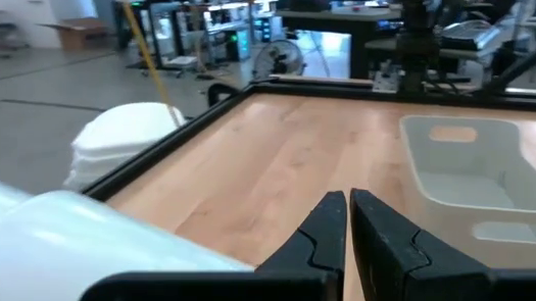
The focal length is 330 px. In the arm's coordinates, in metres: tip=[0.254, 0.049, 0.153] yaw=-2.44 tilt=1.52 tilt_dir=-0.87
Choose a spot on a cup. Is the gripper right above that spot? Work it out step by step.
Cup: at (77, 239)
Going straight down, the gripper lands: below the picture
Offset right in the picture: about -0.105 m
Offset up in the picture: about 0.010 m
Picture right, in the arm's axes = (cos(yaw), sin(yaw)) = (cos(-2.44), sin(-2.44)) = (-0.764, -0.645)
Picture up, in the arm's axes = (-sin(yaw), cos(yaw)) = (0.645, -0.764)
Move = offset right * picture right + offset up * picture up = -0.105 * (-0.764, -0.645) + 0.010 * (0.645, -0.764) = (0.087, 0.060) m
Goal = tip + move = (0.254, 0.049) + (0.087, 0.060) = (0.341, 0.109) m
Length of the move = sqrt(0.087^2 + 0.060^2) = 0.106 m
Lined up (within 0.02 m)? 0.106 >= 0.02, so no
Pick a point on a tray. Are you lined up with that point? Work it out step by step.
Tray: at (491, 193)
Going straight down, the gripper lands: below the picture
Offset right in the picture: about 0.211 m
Offset up in the picture: about 0.264 m
Picture right, in the arm's axes = (cos(yaw), sin(yaw)) = (cos(-2.44), sin(-2.44)) = (-0.764, -0.645)
Picture up, in the arm's axes = (-sin(yaw), cos(yaw)) = (0.645, -0.764)
Move = offset right * picture right + offset up * picture up = 0.211 * (-0.764, -0.645) + 0.264 * (0.645, -0.764) = (0.009, -0.338) m
Goal = tip + move = (0.254, 0.049) + (0.009, -0.338) = (0.263, -0.289) m
Length of the move = sqrt(0.009^2 + (-0.338)^2) = 0.338 m
Lined up (within 0.02 m)? 0.338 >= 0.02, so no
